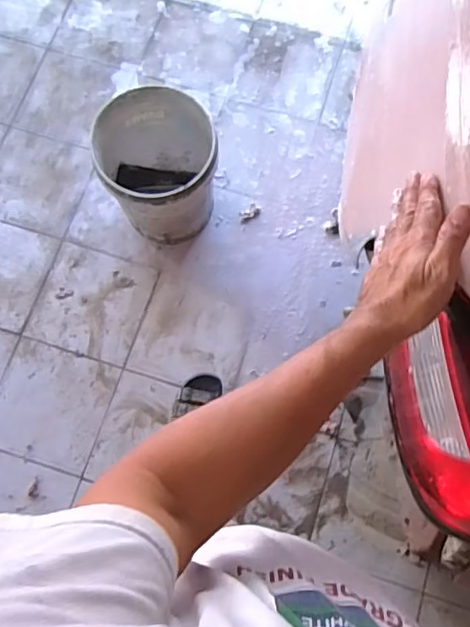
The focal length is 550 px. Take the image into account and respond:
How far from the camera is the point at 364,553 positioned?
1.338 meters

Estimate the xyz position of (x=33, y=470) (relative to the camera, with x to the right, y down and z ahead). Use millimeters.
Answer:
(-515, 400, 1402)

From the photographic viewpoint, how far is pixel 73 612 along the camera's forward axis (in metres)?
0.222

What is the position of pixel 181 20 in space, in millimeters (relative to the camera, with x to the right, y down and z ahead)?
(-170, -937, 1795)

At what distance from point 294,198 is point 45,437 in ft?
3.140

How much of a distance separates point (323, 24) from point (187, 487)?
1.821 m

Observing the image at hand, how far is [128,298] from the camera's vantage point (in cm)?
153.4

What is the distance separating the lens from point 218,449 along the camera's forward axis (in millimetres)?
389

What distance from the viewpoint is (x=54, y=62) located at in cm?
175.9

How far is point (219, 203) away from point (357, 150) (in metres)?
0.862

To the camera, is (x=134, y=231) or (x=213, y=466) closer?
(x=213, y=466)

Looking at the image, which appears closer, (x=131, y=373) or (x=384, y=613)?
(x=384, y=613)

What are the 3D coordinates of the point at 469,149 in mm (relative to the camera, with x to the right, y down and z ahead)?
(215, -150, 507)

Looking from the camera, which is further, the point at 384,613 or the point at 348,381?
the point at 348,381

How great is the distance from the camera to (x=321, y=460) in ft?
4.668

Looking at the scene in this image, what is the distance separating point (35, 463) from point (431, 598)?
1033 millimetres

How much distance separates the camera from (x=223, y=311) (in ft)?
5.030

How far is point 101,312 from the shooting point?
5.008 feet

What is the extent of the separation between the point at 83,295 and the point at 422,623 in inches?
46.91

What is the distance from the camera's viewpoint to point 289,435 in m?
0.423

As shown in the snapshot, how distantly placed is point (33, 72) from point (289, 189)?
89.4 cm

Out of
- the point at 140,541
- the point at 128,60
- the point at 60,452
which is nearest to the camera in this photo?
the point at 140,541

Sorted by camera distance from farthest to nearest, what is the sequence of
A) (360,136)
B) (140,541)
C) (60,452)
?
1. (60,452)
2. (360,136)
3. (140,541)
